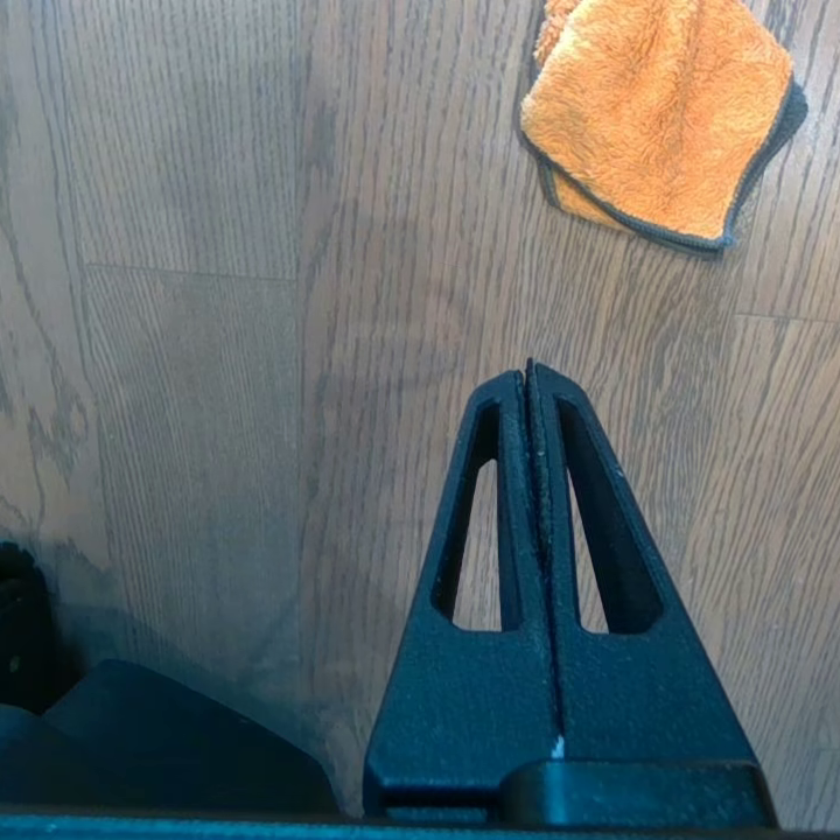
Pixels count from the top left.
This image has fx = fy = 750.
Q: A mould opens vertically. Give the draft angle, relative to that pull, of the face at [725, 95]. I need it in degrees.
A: 77
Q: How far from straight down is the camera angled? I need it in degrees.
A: 22
